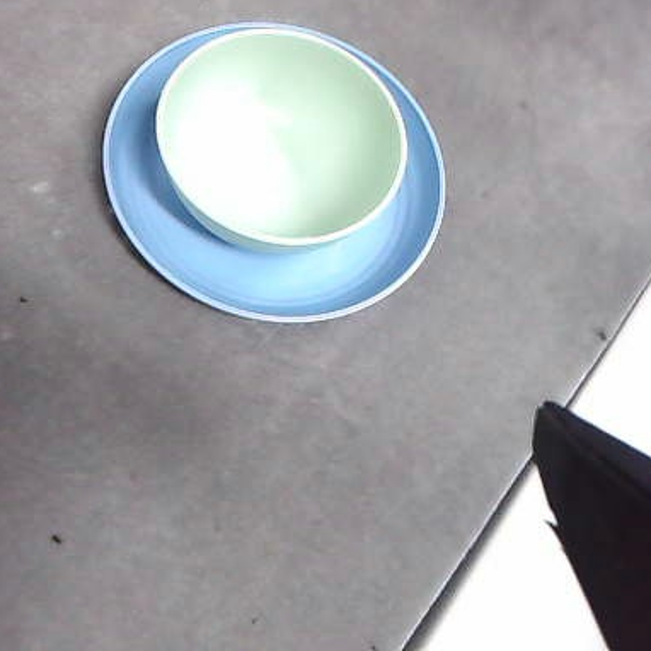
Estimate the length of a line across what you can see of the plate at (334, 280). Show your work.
Actual size: about 20.0 cm
Opposite edges: (104, 172), (443, 172)
Apparent size = 443 - 104 = 339 px
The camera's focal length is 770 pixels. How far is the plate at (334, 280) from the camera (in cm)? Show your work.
Distance from the camera = focal length * actual size / apparent size = 770 * 20.0 / 339 = 45.4 cm
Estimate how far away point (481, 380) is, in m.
0.433
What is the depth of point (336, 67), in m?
0.454
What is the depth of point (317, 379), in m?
0.419
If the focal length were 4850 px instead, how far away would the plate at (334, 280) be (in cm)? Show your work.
Distance from the camera = focal length * actual size / apparent size = 4850 * 20.0 / 339 = 286.1 cm
